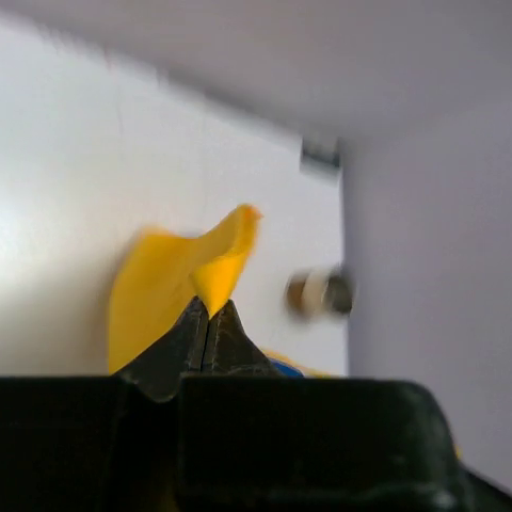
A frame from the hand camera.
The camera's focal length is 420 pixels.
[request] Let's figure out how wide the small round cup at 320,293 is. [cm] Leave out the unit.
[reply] 7.1
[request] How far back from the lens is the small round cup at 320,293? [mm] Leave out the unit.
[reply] 608
